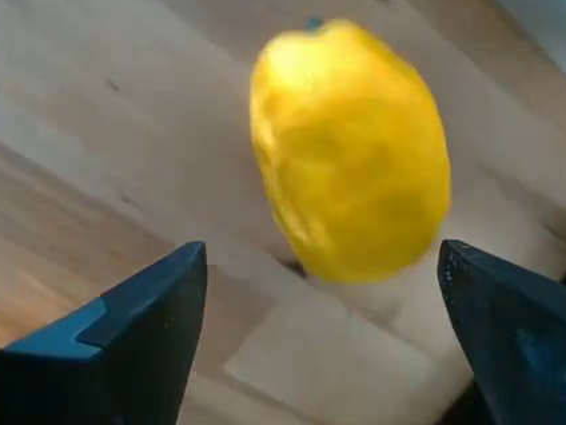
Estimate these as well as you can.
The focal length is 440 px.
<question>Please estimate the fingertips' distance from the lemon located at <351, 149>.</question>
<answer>Approximately 1.3 inches.</answer>
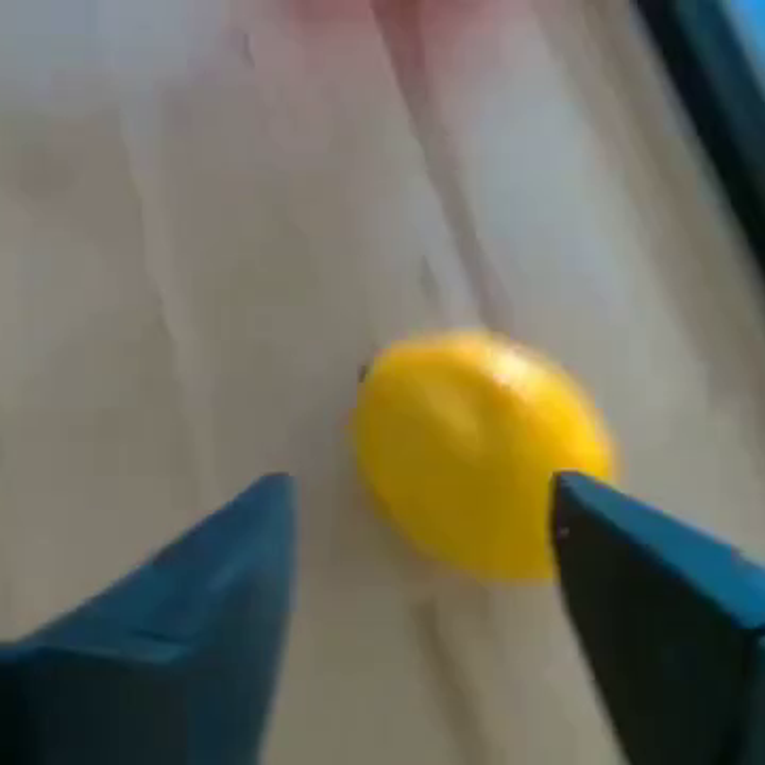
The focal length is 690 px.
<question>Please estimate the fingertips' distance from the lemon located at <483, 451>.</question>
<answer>Approximately 1.9 inches.</answer>
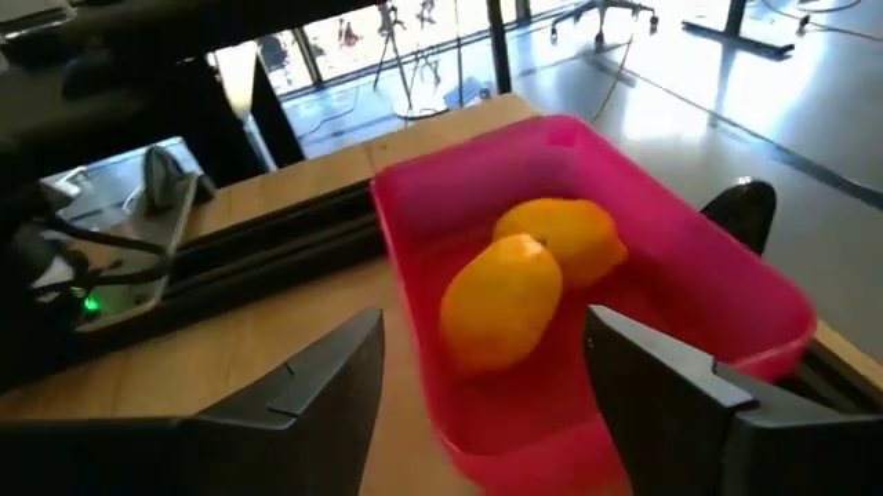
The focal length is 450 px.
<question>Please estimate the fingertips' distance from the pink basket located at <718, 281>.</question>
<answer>Approximately 4.6 inches.</answer>
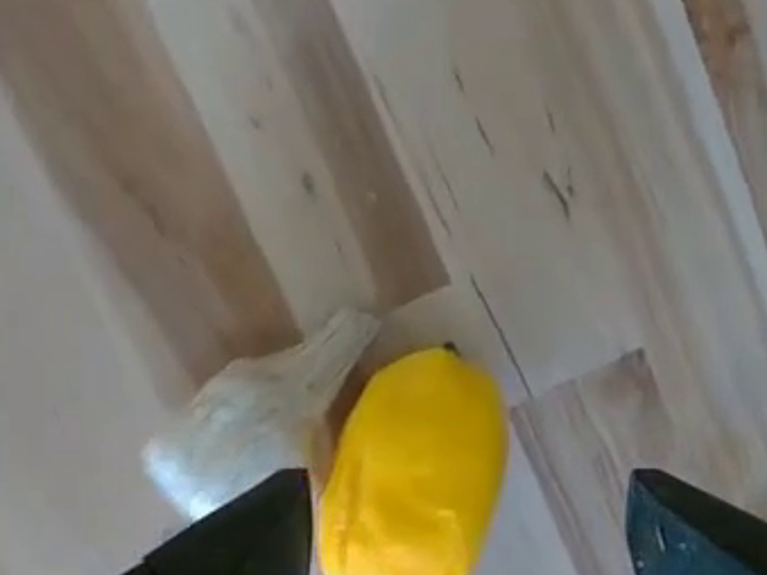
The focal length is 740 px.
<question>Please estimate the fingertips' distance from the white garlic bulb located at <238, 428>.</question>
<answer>Approximately 3.2 inches.</answer>
